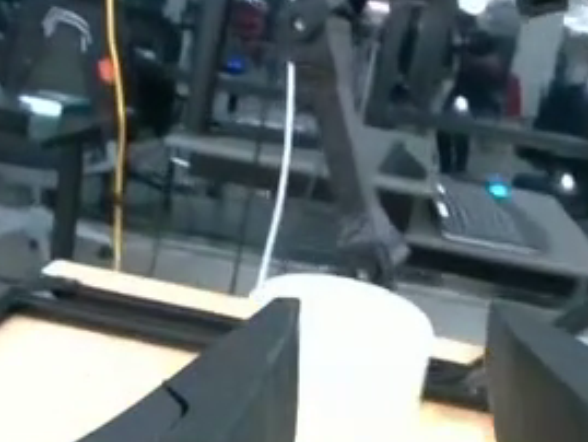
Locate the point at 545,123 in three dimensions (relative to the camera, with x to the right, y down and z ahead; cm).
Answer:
(124.0, -48.0, 342.1)

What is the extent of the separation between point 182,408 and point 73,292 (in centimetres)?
82.8

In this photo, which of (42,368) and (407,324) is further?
(42,368)

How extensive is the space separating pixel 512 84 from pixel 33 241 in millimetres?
2346

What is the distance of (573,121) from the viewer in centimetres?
340.8

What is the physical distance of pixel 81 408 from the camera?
2.133 ft

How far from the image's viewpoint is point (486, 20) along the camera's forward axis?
131.19 inches

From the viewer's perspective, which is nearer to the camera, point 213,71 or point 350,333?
point 350,333

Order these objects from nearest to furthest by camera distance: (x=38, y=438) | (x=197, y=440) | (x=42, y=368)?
(x=197, y=440)
(x=38, y=438)
(x=42, y=368)

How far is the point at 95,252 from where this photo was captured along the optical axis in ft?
9.967

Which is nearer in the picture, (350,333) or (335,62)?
(350,333)

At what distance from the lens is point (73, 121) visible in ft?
7.470

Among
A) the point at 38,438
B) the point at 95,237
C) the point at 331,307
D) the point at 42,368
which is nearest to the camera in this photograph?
the point at 331,307

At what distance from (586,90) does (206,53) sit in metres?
2.698

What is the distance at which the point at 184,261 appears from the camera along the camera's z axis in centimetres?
325.6

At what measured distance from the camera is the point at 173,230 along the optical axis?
3483 millimetres

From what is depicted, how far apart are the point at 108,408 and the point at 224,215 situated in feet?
9.164

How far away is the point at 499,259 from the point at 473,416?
0.440m

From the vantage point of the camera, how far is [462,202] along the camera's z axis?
137.2cm

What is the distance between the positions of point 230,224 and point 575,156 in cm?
172.6

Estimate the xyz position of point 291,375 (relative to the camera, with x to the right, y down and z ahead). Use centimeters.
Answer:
(0.0, 2.0, 9.4)

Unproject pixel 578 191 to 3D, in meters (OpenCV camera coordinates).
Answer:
(1.409, -0.147, 3.436)

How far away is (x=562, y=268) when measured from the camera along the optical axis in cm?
112.7
